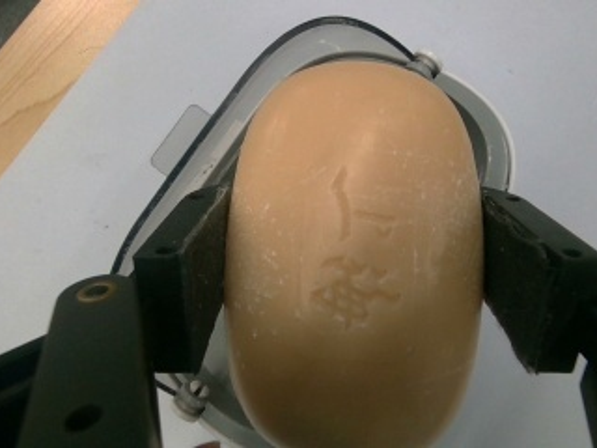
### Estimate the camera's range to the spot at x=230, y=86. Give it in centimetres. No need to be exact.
It's 18 cm away.

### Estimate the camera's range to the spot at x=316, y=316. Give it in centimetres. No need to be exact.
It's 8 cm away.

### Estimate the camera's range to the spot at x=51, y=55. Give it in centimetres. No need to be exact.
It's 22 cm away.

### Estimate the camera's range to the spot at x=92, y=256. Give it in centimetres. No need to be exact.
It's 18 cm away.

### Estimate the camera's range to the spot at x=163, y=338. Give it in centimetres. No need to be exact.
It's 8 cm away.

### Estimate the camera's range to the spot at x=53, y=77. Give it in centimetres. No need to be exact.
It's 22 cm away.

